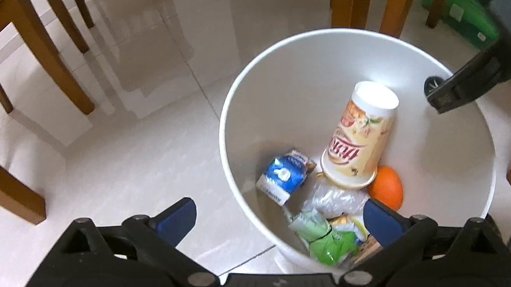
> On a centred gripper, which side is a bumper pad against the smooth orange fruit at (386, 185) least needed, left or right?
left
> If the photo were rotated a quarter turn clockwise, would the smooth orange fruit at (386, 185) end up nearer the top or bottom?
bottom
